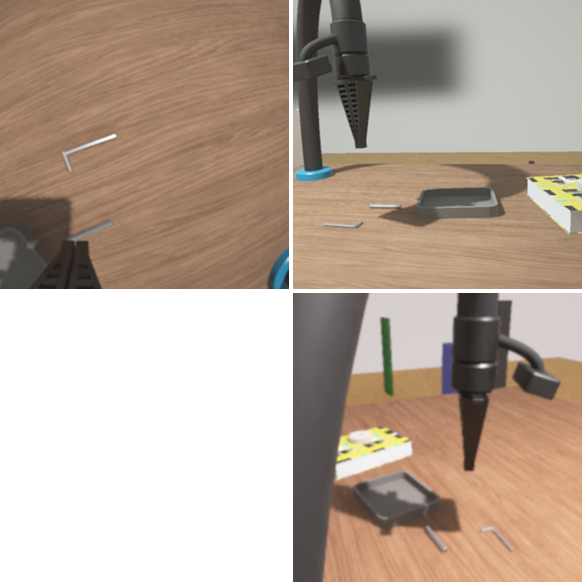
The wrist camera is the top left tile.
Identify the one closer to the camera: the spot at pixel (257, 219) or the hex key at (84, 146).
the hex key at (84, 146)

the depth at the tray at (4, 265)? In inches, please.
7.9 inches

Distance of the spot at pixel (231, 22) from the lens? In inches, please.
9.5 inches

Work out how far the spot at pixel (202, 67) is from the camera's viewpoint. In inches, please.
9.3 inches

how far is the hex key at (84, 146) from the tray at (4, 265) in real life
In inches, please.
7.3 inches

